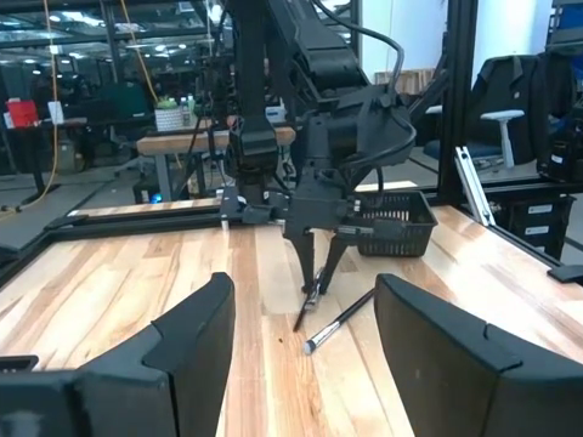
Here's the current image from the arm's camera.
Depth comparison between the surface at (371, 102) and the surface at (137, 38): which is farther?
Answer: surface at (137, 38)
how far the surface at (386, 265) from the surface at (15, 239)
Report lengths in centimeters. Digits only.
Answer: 317
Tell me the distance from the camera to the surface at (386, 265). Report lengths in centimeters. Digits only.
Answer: 53
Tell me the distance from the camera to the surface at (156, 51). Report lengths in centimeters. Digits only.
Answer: 372
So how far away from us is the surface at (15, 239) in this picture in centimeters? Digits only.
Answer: 283
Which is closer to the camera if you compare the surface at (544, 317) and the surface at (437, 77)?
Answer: surface at (544, 317)
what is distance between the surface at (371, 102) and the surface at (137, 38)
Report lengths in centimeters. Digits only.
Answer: 407
